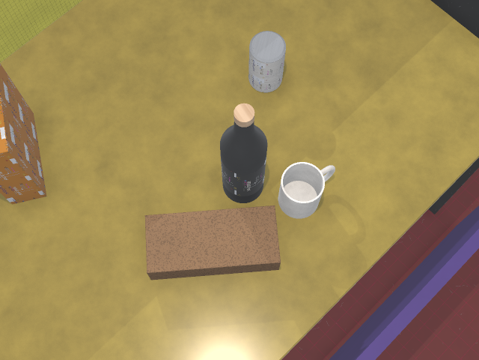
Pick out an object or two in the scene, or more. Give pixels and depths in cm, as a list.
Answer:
- bottle (243, 157): 102.7 cm
- can (266, 61): 118.2 cm

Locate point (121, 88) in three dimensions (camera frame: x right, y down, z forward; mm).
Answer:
(-231, -180, 1299)

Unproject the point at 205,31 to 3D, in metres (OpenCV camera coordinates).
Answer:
(-0.069, -0.299, 1.342)

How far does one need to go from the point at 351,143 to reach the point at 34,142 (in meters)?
0.592

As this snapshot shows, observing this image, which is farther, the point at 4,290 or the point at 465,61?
the point at 465,61

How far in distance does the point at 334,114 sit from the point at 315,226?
0.753 ft

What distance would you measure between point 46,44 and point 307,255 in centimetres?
67.0

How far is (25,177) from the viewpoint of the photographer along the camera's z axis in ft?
3.679

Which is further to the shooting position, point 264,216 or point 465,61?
point 465,61

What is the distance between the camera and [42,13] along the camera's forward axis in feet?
5.076

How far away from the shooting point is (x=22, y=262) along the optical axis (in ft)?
3.870

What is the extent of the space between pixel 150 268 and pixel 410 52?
671 mm

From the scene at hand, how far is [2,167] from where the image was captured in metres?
1.065

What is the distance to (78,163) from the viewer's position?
1.244 metres

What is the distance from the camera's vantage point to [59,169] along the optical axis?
4.068 feet

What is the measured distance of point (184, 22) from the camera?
53.13 inches

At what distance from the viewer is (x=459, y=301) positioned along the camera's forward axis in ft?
6.419
